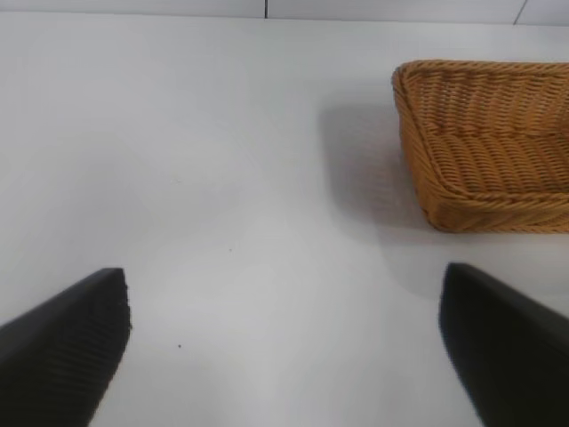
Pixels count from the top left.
Q: Roughly how much farther back than the spot at pixel x=192, y=268 is the spot at pixel x=436, y=52? In centimetres, please.
A: 24.2 centimeters farther.
Q: Roughly how much farther back than the spot at pixel x=533, y=249 is the spot at pixel x=340, y=55? In centimetres, please.
A: 17.9 centimeters farther.
Q: Given 20 centimeters, is the spot at pixel x=445, y=212 nearer the camera than that? True or false?
A: False.
